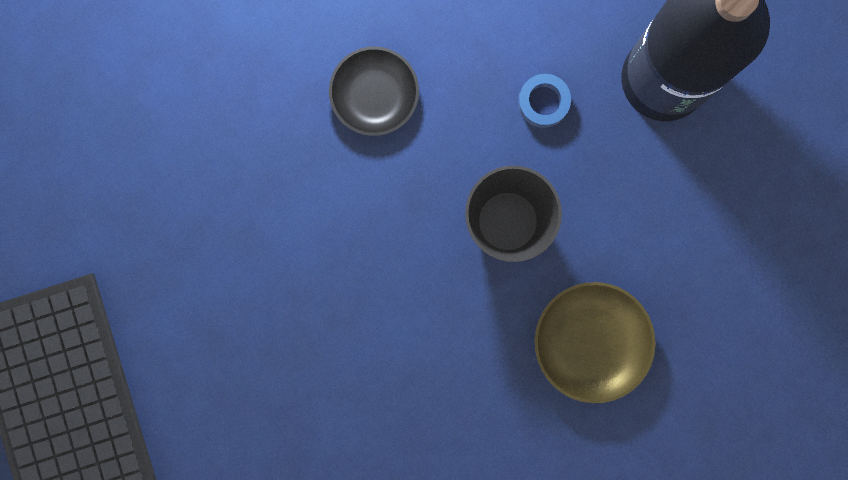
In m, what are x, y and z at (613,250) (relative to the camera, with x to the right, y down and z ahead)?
(0.188, 0.010, 1.299)

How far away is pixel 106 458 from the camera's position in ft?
4.156

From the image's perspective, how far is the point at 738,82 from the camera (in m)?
1.311

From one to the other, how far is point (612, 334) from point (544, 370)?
0.079 m

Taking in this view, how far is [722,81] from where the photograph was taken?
1114 mm

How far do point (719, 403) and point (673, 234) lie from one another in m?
0.172

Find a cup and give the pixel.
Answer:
[513, 213]

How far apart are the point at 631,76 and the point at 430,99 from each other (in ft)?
0.660

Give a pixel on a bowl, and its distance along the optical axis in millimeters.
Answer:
[595,342], 1288 millimeters

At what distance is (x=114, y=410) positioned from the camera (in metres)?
1.270

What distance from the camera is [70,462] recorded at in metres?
1.266

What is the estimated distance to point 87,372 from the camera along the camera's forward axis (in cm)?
127.3

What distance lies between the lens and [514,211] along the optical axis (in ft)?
4.257

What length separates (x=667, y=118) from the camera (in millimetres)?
1291

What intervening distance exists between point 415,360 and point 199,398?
0.216 metres

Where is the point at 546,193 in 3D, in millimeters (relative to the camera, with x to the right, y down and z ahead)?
(116, -44, 1237)
